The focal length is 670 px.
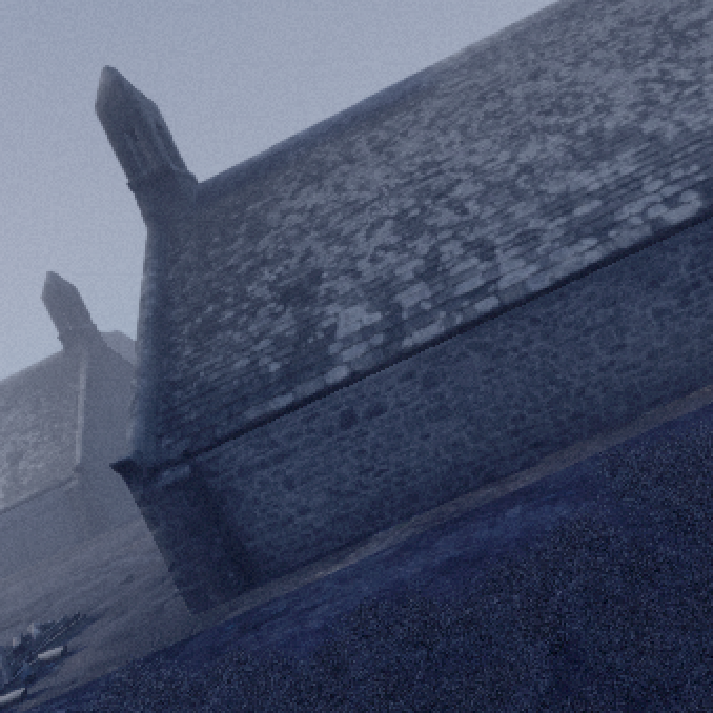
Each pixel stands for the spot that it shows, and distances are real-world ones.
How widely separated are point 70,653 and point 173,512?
4.54m

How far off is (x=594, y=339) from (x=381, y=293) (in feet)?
13.6

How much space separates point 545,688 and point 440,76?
1566 cm

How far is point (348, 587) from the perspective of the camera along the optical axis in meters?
10.8

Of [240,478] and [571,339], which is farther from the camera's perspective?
[240,478]

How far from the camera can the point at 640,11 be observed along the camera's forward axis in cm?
1583

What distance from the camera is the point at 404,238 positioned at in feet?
46.3

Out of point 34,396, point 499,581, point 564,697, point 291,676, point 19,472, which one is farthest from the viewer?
point 34,396

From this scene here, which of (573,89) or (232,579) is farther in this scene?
(573,89)

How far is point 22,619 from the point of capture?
67.7ft

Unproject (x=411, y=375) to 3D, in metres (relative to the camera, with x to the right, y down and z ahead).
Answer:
(1.03, 0.33, 12.49)

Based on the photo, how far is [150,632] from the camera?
1345cm

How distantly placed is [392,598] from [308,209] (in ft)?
31.9

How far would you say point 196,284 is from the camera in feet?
53.0

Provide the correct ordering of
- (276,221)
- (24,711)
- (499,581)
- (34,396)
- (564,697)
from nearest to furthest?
1. (564,697)
2. (499,581)
3. (24,711)
4. (276,221)
5. (34,396)

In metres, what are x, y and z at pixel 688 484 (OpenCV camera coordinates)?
(3.76, 1.44, 7.55)

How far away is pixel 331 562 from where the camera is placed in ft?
40.4

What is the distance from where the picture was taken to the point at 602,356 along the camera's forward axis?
39.4 ft

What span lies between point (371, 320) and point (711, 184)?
6.63 metres

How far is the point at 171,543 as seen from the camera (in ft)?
42.8

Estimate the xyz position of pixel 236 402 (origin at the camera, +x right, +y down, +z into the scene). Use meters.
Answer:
(-2.32, 0.88, 13.26)

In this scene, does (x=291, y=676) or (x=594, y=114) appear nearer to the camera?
(x=291, y=676)

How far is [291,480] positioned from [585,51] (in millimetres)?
12081
